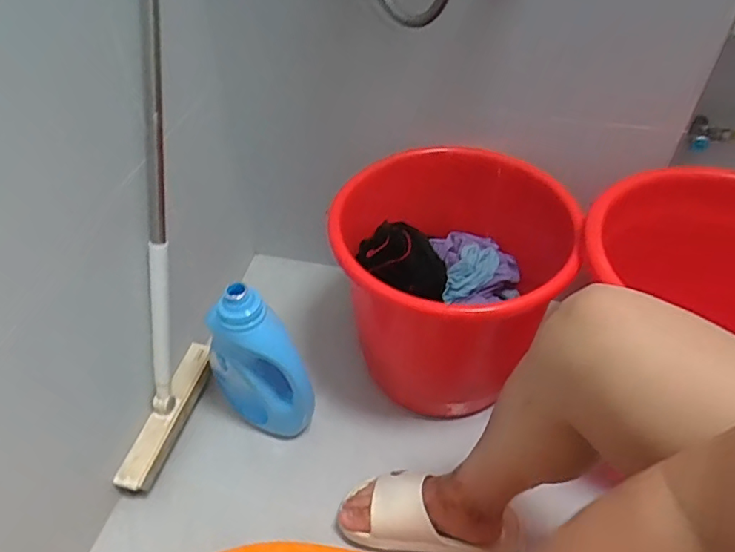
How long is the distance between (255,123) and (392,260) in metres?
0.34

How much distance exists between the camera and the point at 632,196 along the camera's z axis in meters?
0.70

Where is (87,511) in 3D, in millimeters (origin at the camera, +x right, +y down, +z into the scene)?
(-387, 324, 757)

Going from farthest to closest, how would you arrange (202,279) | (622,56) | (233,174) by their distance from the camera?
(202,279) → (233,174) → (622,56)

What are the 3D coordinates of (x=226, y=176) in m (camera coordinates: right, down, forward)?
(-0.265, -0.187, 1.029)

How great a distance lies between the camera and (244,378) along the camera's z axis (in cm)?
77.2

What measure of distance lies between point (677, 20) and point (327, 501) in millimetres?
820

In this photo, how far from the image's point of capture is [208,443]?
840 millimetres

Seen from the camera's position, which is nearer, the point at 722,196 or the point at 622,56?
the point at 722,196

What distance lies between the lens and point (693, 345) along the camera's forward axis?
39.1cm

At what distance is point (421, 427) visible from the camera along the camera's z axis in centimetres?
87.8

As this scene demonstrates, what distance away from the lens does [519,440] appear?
1.695 feet

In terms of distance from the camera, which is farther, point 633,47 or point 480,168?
point 480,168

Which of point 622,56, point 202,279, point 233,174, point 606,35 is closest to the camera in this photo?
point 606,35

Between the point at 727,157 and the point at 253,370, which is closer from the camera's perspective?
the point at 253,370

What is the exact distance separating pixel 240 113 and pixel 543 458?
0.71 m

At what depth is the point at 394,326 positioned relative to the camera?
0.79m

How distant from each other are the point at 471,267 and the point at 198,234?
56.9cm

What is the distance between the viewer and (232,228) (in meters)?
1.12

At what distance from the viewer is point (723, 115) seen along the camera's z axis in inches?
32.98

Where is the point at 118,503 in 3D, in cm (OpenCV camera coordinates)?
(-35.0, 31.8, 76.9)

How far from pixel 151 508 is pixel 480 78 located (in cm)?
75.4

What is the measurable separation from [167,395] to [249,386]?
0.15m
